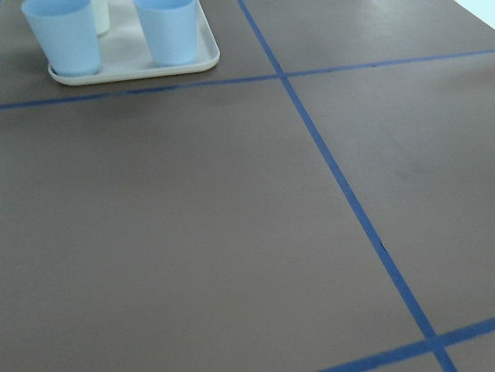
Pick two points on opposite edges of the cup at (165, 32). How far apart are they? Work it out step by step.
Physical span ≈ 6.4 cm
Endpoints: (144, 33), (196, 32)
Span in pixels = √((196 − 144)² + (33 − 32)²) = 52 px
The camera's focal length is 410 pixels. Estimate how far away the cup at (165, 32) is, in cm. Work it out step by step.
Distance = focal length × physical span ÷ span in pixels = 410 × 6.4 ÷ 52 = 50.5 cm
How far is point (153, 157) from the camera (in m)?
0.440
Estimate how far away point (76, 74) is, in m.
0.521
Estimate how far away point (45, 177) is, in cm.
41.2
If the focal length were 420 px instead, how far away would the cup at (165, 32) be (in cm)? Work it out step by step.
Distance = focal length × physical span ÷ span in pixels = 420 × 6.4 ÷ 52 = 51.7 cm
